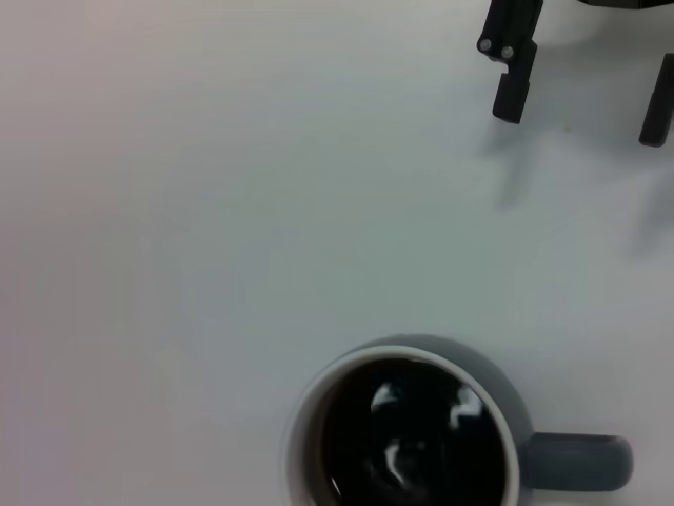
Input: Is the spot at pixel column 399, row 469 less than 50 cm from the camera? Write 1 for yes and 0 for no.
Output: 1
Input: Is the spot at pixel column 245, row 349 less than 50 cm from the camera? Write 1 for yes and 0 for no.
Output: 1
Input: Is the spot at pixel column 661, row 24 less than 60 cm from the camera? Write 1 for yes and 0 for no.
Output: 1
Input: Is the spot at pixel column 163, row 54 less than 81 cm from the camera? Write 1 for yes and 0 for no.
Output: 1
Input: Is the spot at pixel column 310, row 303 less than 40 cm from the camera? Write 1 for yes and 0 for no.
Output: 1
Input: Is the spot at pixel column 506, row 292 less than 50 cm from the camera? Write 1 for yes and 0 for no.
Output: 1
